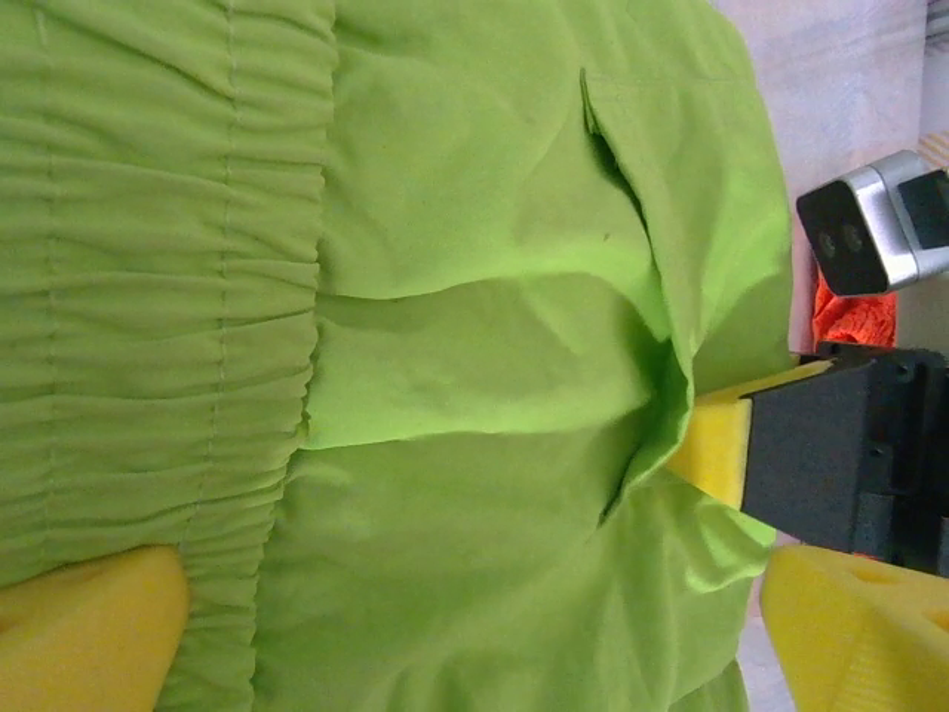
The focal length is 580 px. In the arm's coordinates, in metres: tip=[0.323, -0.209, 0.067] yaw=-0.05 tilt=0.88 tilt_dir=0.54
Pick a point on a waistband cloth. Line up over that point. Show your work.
Waistband cloth: pixel (223, 416)
Going straight down, the gripper lands at: (341, 530)
Error right in the image ~ -0.025 m
Error up in the image ~ 0.026 m
Image right, in the arm's axes = (cos(yaw), sin(yaw)) = (cos(-0.05), sin(-0.05)) = (0.999, -0.050)
Image up, in the arm's axes = (-sin(yaw), cos(yaw)) = (0.050, 0.999)
Move = error right * image right + error up * image up = -0.025 * (0.999, -0.050) + 0.026 * (0.050, 0.999) = (-0.024, 0.027) m
Goal = tip + move = (0.323, -0.209) + (-0.024, 0.027) = (0.299, -0.182) m
Distance to move = sqrt((-0.024)**2 + 0.027**2) = 0.036 m
Already lined up (within 0.02 m)? 0.036 >= 0.02, so no
